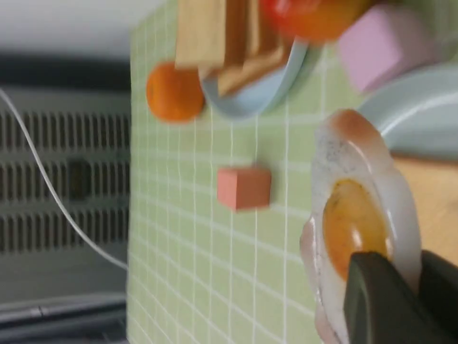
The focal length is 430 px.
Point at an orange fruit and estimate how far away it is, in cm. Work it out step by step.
Location: (171, 93)
Endpoints: (173, 62), (177, 122)
Size in pixels = sqrt((177 - 173)**2 + (122 - 62)**2) = 60 px
Real size ~ 6.6 cm
Depth = focal length * real size / size in pixels = 430 * 6.6 / 60 = 47.3 cm
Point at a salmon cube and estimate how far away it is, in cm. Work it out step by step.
Location: (243, 187)
Endpoints: (217, 189), (271, 183)
Size in pixels = sqrt((271 - 217)**2 + (189 - 183)**2) = 54 px
Real size ~ 5.0 cm
Depth = focal length * real size / size in pixels = 430 * 5.0 / 54 = 39.8 cm
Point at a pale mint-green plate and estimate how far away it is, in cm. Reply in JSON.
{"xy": [441, 110], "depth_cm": 23.1}
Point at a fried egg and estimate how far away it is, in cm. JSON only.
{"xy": [359, 200], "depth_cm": 11.4}
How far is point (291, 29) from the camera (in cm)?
25.5
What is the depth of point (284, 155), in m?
0.363
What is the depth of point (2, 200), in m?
0.867
